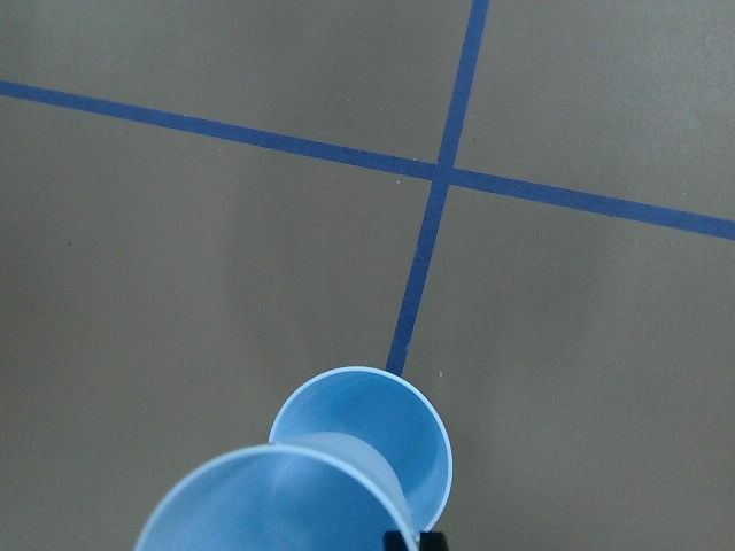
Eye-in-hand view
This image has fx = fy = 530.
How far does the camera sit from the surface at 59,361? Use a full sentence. From the lens, the surface at 59,361 is about 13.3 inches away.
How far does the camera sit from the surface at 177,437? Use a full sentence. From the lens, the surface at 177,437 is about 12.5 inches away.
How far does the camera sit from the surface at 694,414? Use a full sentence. From the lens, the surface at 694,414 is about 10.7 inches away.
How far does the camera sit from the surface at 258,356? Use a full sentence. From the lens, the surface at 258,356 is about 12.4 inches away.
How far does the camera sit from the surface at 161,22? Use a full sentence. From the lens, the surface at 161,22 is about 13.9 inches away.
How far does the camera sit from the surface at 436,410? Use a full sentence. From the lens, the surface at 436,410 is about 11.6 inches away.
